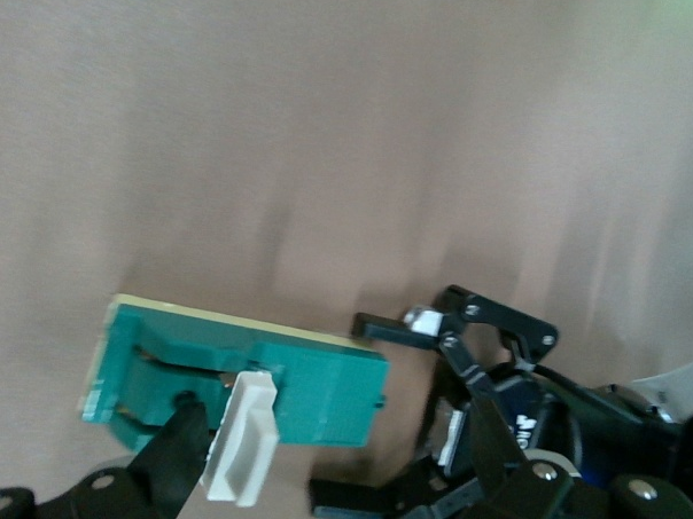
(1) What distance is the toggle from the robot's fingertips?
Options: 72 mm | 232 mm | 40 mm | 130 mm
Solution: 40 mm
